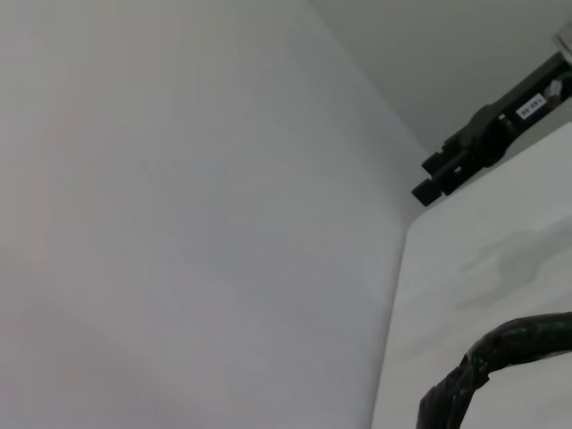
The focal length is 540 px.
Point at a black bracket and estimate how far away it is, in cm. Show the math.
Pixel: (488, 133)
Endpoints: (479, 109), (509, 144)
Span in the image = √((509 − 479)² + (144 − 109)²) = 46 px
Physical span ≈ 4.2 cm
Distance = focal length × physical span / span in the image = 540 × 4.2 / 46 = 49.3 cm
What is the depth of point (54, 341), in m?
0.33
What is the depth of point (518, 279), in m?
0.51
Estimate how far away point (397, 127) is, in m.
0.90
